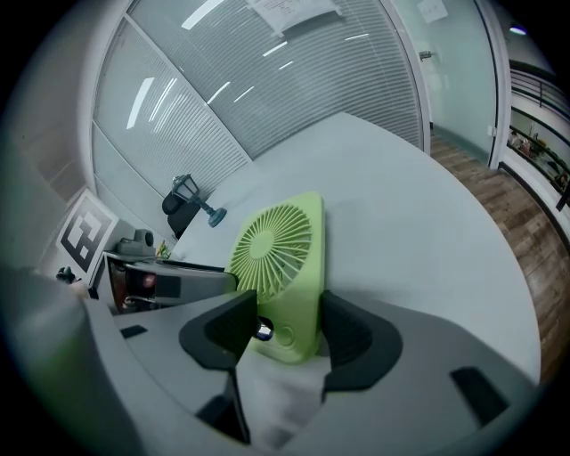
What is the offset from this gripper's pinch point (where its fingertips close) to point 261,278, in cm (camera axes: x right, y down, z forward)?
(-1.7, -0.7, 0.6)

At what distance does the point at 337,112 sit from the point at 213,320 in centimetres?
84.4

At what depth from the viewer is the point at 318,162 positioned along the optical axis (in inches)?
11.19

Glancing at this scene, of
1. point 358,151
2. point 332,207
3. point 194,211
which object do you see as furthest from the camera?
point 194,211

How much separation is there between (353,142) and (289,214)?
261 mm

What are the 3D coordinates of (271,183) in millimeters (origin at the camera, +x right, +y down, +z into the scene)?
(-47, -115, 353)

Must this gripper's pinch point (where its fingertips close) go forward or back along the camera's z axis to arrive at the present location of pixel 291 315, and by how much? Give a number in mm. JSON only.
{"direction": "back", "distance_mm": 22}

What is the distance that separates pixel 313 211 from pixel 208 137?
0.945 m

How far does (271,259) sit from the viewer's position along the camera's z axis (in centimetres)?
11.8

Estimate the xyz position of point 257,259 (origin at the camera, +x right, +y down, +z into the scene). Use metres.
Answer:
(-0.029, 0.032, 0.125)

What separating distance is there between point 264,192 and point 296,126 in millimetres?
548

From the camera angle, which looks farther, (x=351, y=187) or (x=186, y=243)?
(x=186, y=243)

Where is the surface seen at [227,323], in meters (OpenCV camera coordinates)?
(-0.033, 0.052, 0.059)

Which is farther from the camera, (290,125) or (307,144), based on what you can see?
(290,125)

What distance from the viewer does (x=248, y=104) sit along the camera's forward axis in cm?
55.6

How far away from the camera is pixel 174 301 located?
0.080 meters

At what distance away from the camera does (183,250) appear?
45.4 centimetres

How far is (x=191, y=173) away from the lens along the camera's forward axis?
88.1 centimetres

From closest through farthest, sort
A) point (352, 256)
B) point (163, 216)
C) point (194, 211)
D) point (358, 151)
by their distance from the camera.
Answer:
point (352, 256)
point (358, 151)
point (194, 211)
point (163, 216)

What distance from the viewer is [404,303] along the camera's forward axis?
7.4 cm

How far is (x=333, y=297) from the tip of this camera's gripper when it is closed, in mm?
47

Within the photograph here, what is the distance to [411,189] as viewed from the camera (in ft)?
0.401

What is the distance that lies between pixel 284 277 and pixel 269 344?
5.4 centimetres

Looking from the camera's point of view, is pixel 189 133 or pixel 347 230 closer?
pixel 347 230

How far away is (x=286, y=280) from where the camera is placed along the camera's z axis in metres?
0.102

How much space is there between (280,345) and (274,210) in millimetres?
121

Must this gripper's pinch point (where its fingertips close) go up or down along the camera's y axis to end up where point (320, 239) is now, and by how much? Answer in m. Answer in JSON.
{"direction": "up", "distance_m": 0.043}
